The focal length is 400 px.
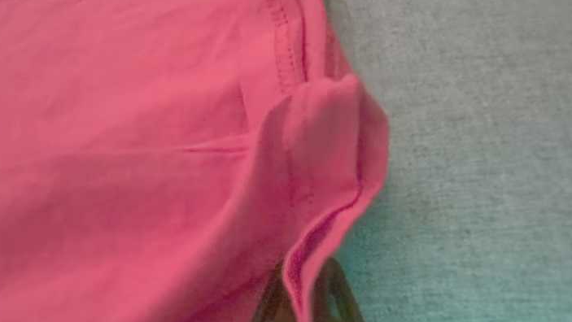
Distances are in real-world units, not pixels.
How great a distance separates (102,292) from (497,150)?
0.109 m

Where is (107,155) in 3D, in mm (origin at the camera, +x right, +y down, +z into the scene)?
(-50, -1, 116)

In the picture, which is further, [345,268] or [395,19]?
[395,19]

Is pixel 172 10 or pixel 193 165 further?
pixel 172 10

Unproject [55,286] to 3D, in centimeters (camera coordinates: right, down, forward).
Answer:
(-5.9, 3.2, 10.1)

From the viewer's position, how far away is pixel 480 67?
12.4cm

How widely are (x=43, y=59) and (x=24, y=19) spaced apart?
0.035 m

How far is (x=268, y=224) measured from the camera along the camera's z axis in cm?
9.9

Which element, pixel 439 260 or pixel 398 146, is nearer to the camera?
pixel 439 260

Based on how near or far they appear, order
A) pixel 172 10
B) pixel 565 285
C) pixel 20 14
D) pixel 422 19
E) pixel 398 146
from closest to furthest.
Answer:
pixel 565 285, pixel 398 146, pixel 422 19, pixel 172 10, pixel 20 14

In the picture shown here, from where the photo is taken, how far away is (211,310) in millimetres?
95

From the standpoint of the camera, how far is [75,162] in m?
0.115

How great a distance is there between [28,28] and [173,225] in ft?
0.420

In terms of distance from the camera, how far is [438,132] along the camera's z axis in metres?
0.113

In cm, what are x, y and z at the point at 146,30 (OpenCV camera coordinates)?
(-5.2, -4.8, 16.2)

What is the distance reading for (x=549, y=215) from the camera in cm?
9.3

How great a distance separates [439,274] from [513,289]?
0.054 ft

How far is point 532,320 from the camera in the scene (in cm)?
8.1

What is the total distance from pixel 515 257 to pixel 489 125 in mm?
39

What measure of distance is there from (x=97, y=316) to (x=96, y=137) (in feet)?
0.197

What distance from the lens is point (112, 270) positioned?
4.01 inches

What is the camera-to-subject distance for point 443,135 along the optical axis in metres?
0.112

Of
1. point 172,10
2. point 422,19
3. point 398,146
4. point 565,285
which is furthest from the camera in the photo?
point 172,10
